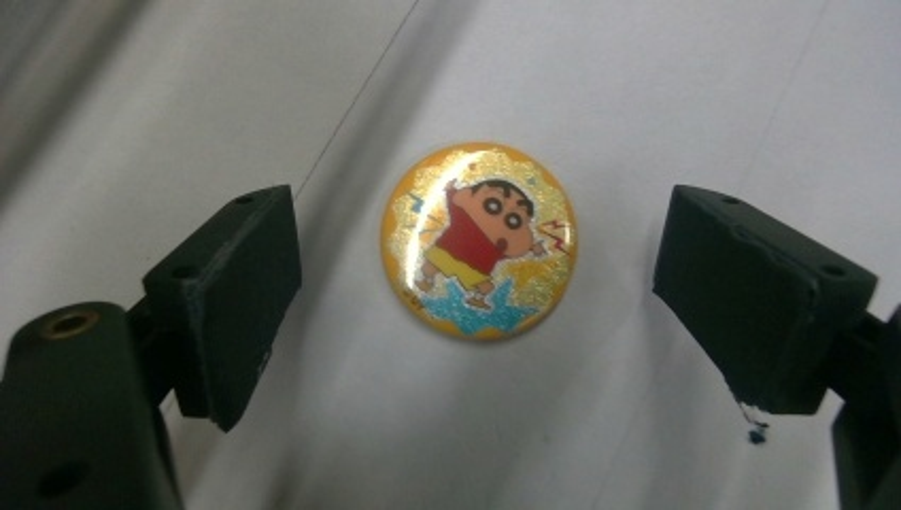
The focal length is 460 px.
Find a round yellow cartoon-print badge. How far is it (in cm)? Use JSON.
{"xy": [479, 217], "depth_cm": 10.2}
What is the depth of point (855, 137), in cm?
11.6
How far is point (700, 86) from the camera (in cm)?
11.5
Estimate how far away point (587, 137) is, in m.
0.112
